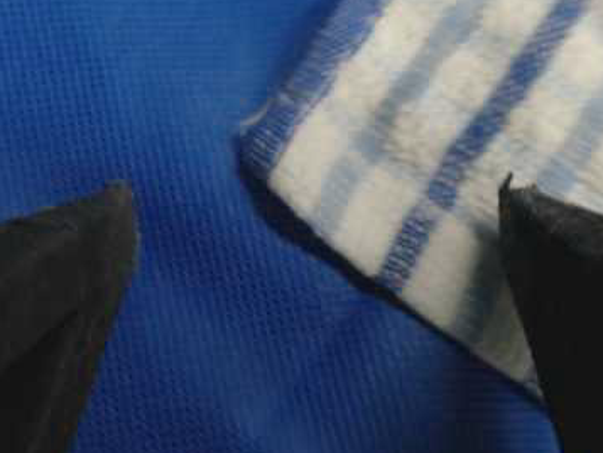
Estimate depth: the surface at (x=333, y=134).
Approx. 163 mm
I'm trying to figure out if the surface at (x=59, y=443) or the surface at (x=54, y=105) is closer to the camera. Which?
The surface at (x=59, y=443)
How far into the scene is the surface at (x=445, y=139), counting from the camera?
Approx. 163 mm
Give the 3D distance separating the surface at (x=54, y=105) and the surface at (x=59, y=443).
Approx. 52 mm
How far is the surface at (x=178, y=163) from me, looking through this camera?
Approx. 163 mm
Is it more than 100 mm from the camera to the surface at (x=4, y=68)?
Yes
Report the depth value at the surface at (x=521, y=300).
Approx. 152 mm
